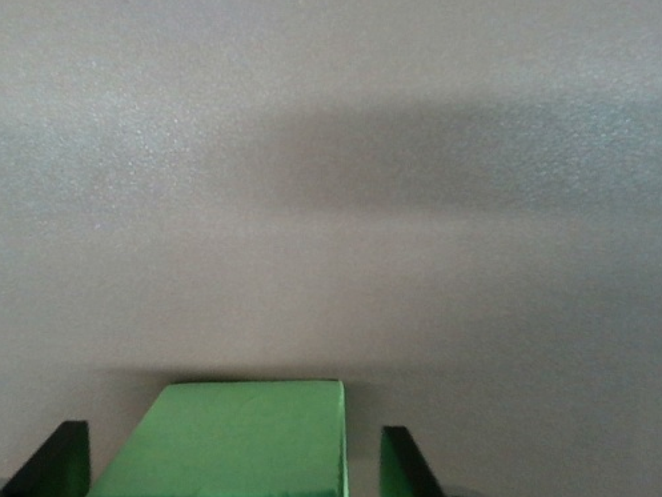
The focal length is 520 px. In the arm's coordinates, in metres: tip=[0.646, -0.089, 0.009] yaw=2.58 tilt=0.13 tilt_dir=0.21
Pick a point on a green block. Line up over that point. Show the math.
Green block: at (224, 473)
Going straight down, the gripper lands at: (235, 454)
Offset right in the image ≈ 0.004 m
Offset up in the image ≈ 0.018 m (measured in the arm's xy plane; from this camera angle, the point appears below the landing spot)
Image right, in the arm's axes = (cos(yaw), sin(yaw)) = (cos(2.58), sin(2.58)) = (-0.846, 0.533)
Image up, in the arm's axes = (-sin(yaw), cos(yaw)) = (-0.533, -0.846)
Move = offset right × image right + offset up × image up = 0.004 × (-0.846, 0.533) + 0.018 × (-0.533, -0.846) = (-0.013, -0.013) m
Goal = tip + move = (0.646, -0.089) + (-0.013, -0.013) = (0.633, -0.102) m
Length of the move = √((-0.013)² + (-0.013)²) = 0.018 m
Lined up to begin with (within 0.02 m)? 0.018 < 0.02, so yes
